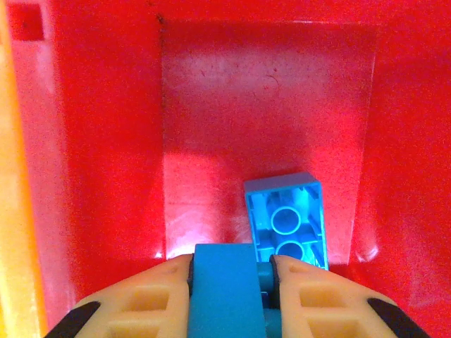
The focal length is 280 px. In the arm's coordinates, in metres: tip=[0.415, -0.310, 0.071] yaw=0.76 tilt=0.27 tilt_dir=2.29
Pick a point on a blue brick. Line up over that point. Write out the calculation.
Blue brick: pixel (225, 289)
Going straight down, the gripper lands at: (231, 219)
Gap right in the picture: about -0.003 m
Gap up in the picture: about 0.008 m (measured in the arm's xy plane; from this camera angle, the point appears below the landing spot)
Picture right, in the arm's axes = (cos(yaw), sin(yaw)) = (cos(0.76), sin(0.76)) = (0.725, 0.689)
Picture up, in the arm's axes = (-sin(yaw), cos(yaw)) = (-0.689, 0.725)
Move = gap right * picture right + gap up * picture up = -0.003 * (0.725, 0.689) + 0.008 * (-0.689, 0.725) = (-0.008, 0.004) m
Goal = tip + move = (0.415, -0.310) + (-0.008, 0.004) = (0.407, -0.306) m
Length of the move = sqrt((-0.008)^2 + 0.004^2) = 0.009 m
Lined up already (within 0.02 m)? 0.009 < 0.02, so yes
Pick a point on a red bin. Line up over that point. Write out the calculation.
Red bin: pixel (91, 140)
Going straight down, the gripper lands at: (231, 219)
Gap right in the picture: about -0.038 m
Gap up in the picture: about 0.046 m
Picture right, in the arm's axes = (cos(yaw), sin(yaw)) = (cos(0.76), sin(0.76)) = (0.725, 0.689)
Picture up, in the arm's axes = (-sin(yaw), cos(yaw)) = (-0.689, 0.725)
Move = gap right * picture right + gap up * picture up = -0.038 * (0.725, 0.689) + 0.046 * (-0.689, 0.725) = (-0.059, 0.007) m
Goal = tip + move = (0.415, -0.310) + (-0.059, 0.007) = (0.356, -0.303) m
Length of the move = sqrt((-0.059)^2 + 0.007^2) = 0.059 m
Lined up already (within 0.02 m)? 0.059 >= 0.02, so no
